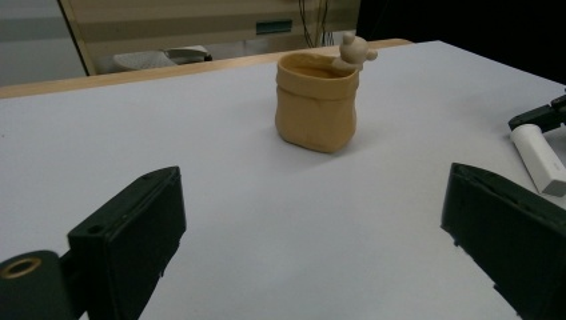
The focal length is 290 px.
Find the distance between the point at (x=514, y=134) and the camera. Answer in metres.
Around 0.314 metres.
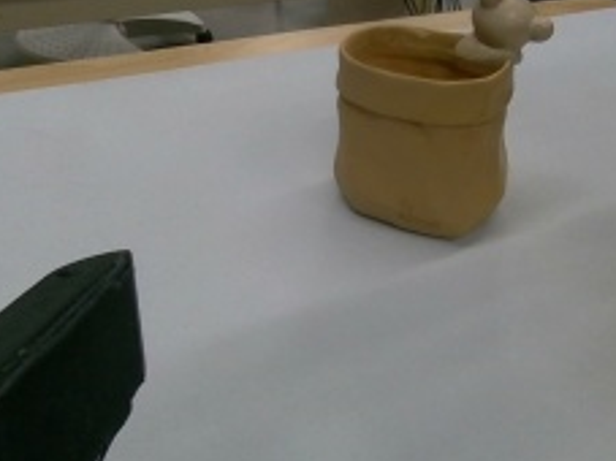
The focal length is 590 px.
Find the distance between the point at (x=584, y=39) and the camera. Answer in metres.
Around 0.502 metres.
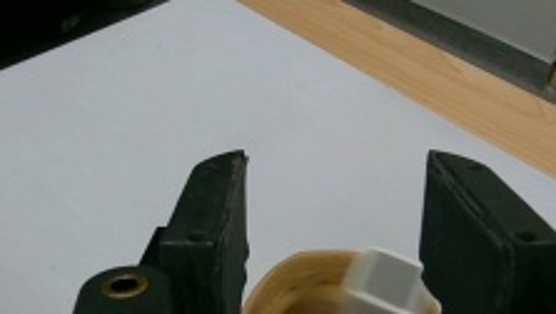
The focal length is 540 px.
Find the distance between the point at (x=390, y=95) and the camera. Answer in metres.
Around 0.374 metres.
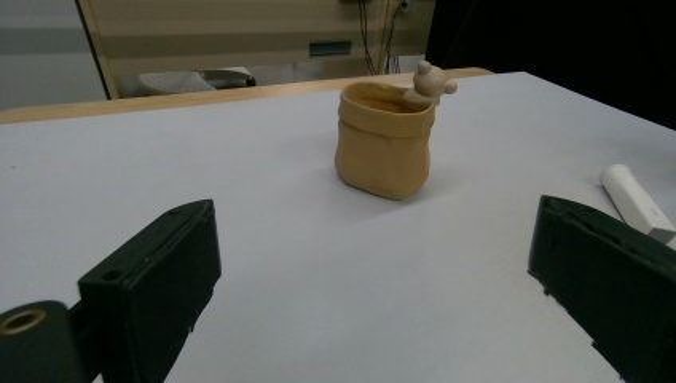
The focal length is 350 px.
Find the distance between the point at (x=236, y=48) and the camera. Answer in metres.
Around 1.384 metres.
